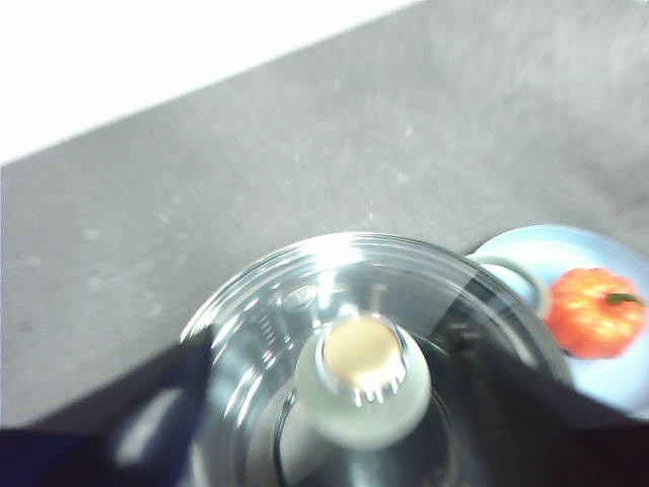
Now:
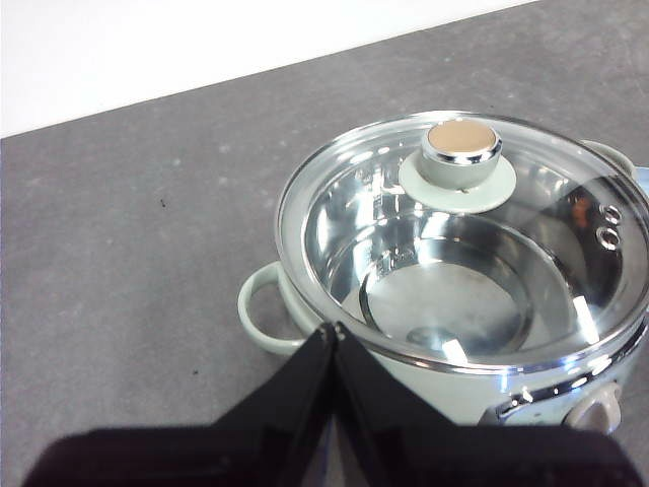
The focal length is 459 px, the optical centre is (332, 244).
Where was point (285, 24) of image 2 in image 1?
[147, 59]
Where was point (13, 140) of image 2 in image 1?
out of view
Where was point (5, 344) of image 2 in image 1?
out of view
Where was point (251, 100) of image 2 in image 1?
[120, 158]
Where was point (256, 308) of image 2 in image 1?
hidden
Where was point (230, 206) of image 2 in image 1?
[109, 318]
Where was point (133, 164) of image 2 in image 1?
out of view
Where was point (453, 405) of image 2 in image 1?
out of view
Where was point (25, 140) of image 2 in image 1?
out of view
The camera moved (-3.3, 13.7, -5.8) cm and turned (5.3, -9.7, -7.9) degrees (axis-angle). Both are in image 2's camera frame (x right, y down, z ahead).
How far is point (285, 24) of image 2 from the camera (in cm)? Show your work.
In image 1: (147, 59)
Lens distortion: small
With the camera's turn undone = (147, 59) rotated by (-5.3, 9.7, 7.9) degrees = (258, 97)
Disparity in y = 97 − 24 = 73 px
Pixels from centre = 97 − 244 = -147 px
Depth = (focal length × move down − pixels from centre × move ahead) / disparity = (459 × 13.7 − (-147) × (-5.8)) / 73 = (6288.3 − 852.6) / 73 = 5435.7 / 73 = 74.5 cm
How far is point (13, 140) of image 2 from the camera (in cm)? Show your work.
In image 1: out of view, so can't triangulate
Estimated depth ≈ 69.1 cm
